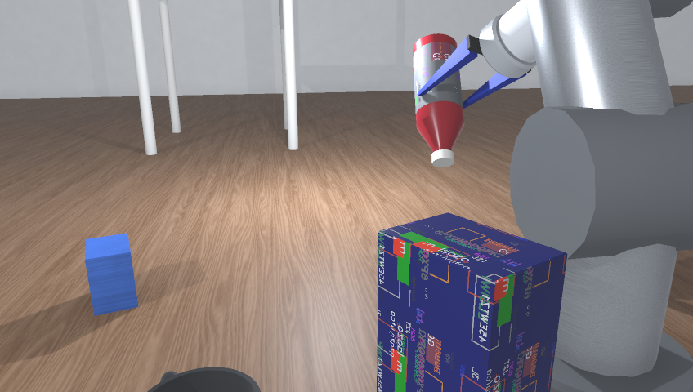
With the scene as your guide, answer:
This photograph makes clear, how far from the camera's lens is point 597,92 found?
33.7 cm

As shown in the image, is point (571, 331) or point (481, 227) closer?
point (481, 227)

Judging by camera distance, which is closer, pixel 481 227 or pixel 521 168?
pixel 481 227

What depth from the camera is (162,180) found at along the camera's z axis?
1060 mm

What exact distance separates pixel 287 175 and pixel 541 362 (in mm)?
859

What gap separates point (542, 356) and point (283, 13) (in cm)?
117.6

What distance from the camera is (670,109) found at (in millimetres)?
333

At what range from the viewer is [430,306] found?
0.278 m

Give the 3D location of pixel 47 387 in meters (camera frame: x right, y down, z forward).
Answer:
(-0.244, 0.157, 0.405)

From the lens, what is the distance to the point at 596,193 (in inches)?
11.74

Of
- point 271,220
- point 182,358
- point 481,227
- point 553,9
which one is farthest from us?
point 271,220

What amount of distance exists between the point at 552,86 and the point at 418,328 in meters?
0.208

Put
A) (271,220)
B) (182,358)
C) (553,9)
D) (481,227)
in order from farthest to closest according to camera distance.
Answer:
1. (271,220)
2. (182,358)
3. (553,9)
4. (481,227)

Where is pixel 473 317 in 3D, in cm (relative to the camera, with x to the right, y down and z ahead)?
(6.5, 6.2, 25.2)

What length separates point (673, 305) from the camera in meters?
0.526

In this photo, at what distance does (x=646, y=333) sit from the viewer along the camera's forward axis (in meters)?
0.350

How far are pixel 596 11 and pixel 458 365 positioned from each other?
0.260 m

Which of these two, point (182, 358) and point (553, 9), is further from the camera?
point (182, 358)

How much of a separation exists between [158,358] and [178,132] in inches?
53.20

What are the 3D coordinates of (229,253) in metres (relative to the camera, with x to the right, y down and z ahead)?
(-0.159, 0.078, 0.671)

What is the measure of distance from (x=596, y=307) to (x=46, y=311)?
0.525 m

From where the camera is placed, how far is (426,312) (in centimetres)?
28.2

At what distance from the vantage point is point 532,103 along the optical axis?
2504mm
